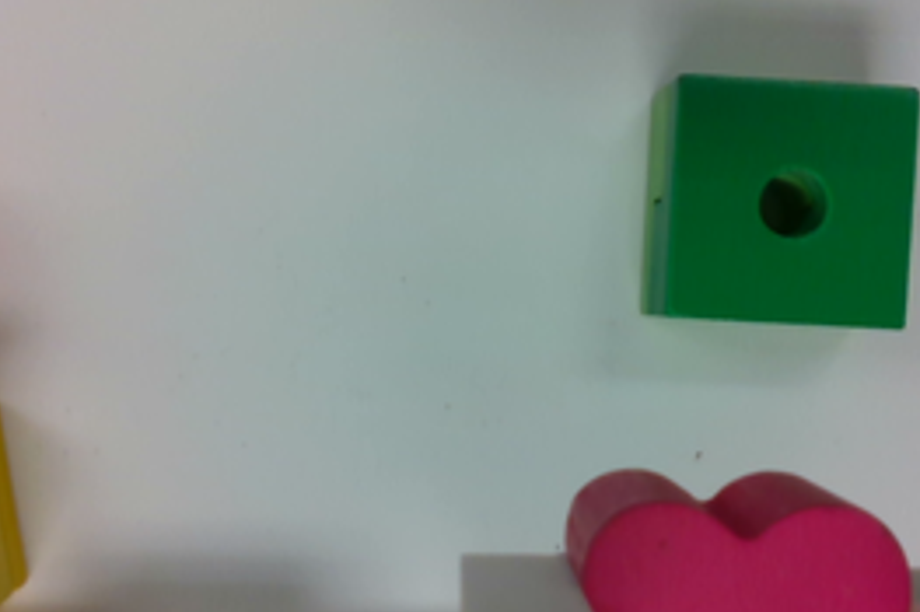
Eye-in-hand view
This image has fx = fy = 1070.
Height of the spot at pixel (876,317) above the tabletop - 1.1 inches
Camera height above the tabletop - 11.4 inches
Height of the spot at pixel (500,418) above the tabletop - 0.0 inches
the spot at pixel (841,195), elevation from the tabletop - 1.1 inches
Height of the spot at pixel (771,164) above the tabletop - 1.1 inches
